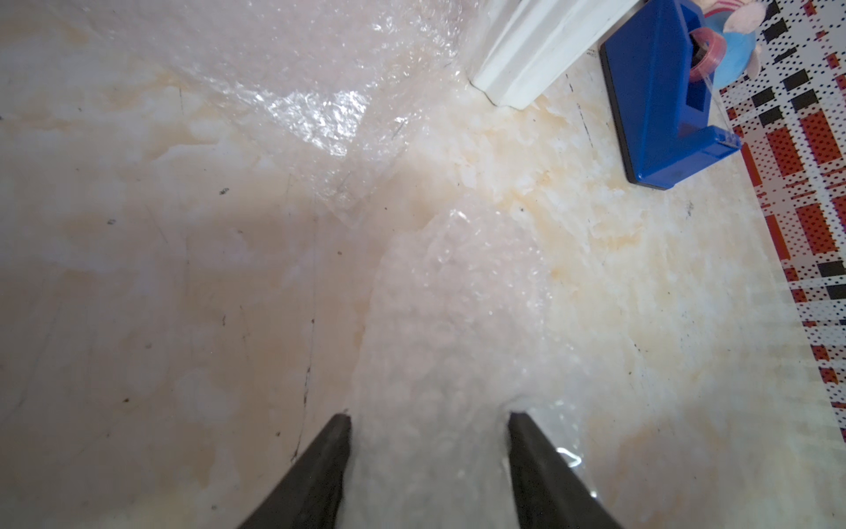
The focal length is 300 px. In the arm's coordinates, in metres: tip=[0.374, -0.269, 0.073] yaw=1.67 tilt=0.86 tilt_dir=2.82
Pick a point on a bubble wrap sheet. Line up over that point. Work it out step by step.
Bubble wrap sheet: pixel (324, 74)
Spot straight below the gripper: (378, 406)
Gap right in the image ≈ -0.041 m
Gap up in the image ≈ 0.160 m
Image right, in the arm's axes = (cos(yaw), sin(yaw)) = (cos(1.67), sin(1.67)) = (-0.099, 0.995)
Image up, in the arm's axes = (-sin(yaw), cos(yaw)) = (-0.995, -0.099)
Move = gap right * image right + gap up * image up = -0.041 * (-0.099, 0.995) + 0.160 * (-0.995, -0.099) = (-0.155, -0.057) m
New position = tip + move = (0.374, -0.269) + (-0.155, -0.057) = (0.219, -0.326) m
Distance to move = sqrt((-0.155)^2 + (-0.057)^2) = 0.165 m
Lined up to begin with (within 0.02 m)? 0.165 >= 0.02, so no
